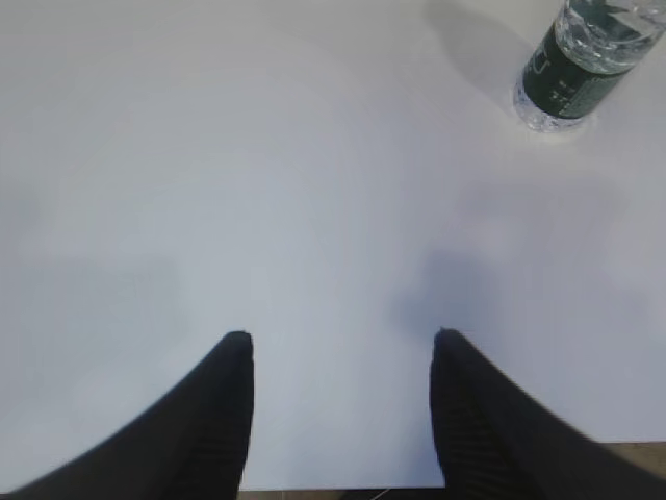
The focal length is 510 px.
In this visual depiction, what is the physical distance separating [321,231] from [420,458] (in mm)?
164

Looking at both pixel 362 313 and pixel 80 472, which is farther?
pixel 362 313

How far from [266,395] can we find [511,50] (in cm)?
33.0

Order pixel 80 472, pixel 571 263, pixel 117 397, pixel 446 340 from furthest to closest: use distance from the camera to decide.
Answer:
1. pixel 571 263
2. pixel 117 397
3. pixel 446 340
4. pixel 80 472

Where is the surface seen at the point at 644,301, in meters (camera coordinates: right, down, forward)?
(0.218, 0.048, 0.363)

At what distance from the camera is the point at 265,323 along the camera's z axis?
1.152 ft

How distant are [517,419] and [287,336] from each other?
0.908ft

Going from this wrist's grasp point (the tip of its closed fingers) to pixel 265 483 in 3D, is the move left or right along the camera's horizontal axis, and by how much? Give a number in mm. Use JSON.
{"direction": "left", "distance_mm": 44}

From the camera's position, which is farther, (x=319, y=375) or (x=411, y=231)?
(x=411, y=231)

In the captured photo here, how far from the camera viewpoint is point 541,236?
0.38 metres

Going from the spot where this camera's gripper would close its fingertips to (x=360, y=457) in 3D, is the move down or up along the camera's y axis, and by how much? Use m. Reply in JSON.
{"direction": "down", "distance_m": 0.110}

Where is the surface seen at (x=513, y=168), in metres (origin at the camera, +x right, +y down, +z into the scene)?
(0.137, -0.050, 0.391)

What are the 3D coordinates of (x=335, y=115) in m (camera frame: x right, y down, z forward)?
(0.002, -0.093, 0.401)

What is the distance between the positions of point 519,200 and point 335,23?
8.15 inches

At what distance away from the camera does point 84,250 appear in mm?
362

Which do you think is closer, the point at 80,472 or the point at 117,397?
the point at 80,472

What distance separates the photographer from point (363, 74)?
16.23 inches

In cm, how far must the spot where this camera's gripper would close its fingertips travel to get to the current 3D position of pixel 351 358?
23.1

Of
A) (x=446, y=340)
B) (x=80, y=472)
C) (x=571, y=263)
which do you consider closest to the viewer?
(x=80, y=472)

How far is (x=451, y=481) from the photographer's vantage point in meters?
0.10

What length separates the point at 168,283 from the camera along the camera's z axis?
0.36 metres

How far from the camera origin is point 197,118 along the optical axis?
39.7cm

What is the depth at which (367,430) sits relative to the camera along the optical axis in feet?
1.09

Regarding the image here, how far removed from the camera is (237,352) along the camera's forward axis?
104 mm

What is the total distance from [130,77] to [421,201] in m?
0.25

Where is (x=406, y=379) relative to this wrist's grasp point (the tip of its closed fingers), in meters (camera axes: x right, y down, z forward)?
(0.046, 0.066, 0.222)

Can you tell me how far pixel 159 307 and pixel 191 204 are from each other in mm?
77
